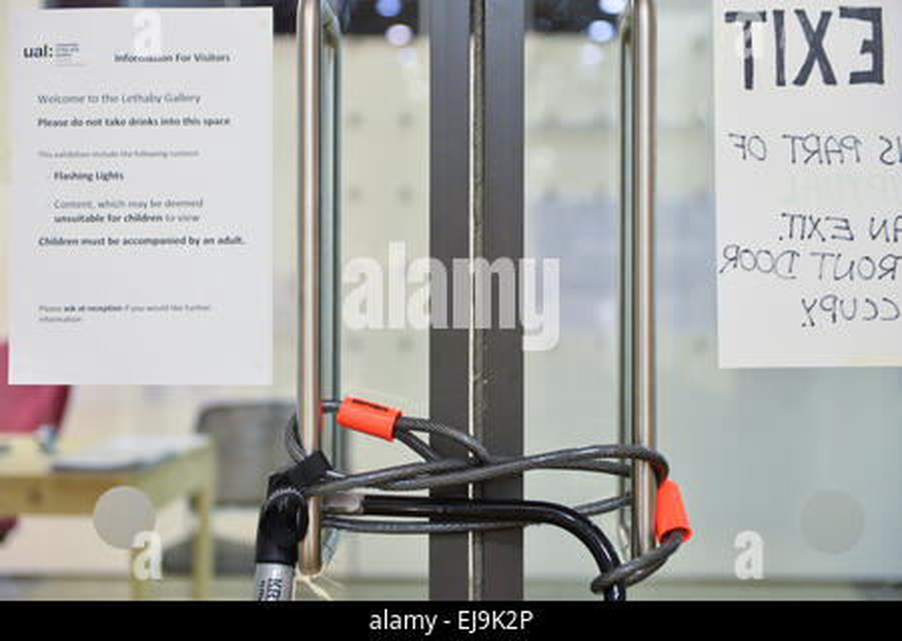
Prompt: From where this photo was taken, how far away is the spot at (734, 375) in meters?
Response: approx. 1.053 meters

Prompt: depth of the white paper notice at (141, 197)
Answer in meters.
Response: approx. 1.049 meters

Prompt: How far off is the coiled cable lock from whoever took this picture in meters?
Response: approx. 1.010 meters

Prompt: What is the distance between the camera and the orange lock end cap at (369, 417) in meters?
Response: approx. 0.998 meters

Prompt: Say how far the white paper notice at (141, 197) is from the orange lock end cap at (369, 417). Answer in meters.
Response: approx. 0.262 meters

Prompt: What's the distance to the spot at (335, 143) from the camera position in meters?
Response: approx. 1.055 meters

